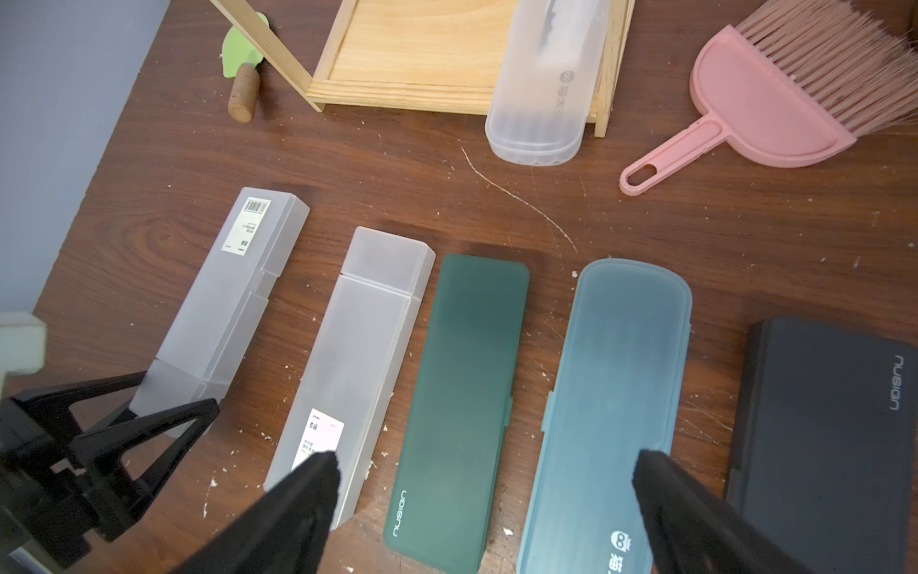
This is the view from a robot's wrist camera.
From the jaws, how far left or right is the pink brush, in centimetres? right 24.8 cm
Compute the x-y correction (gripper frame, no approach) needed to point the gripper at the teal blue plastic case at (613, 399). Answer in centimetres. right 9.4 cm, down 7.0 cm
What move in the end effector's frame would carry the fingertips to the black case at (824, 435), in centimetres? right 19.5 cm, down 6.0 cm, forward 6.4 cm
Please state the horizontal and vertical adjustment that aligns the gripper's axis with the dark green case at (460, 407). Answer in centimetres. left 0.8 cm, down 8.7 cm
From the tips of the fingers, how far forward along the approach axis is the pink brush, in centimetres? approximately 22.0 cm
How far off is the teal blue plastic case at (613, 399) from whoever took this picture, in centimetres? approximately 21.5 cm
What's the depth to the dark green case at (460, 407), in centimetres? approximately 23.1 cm
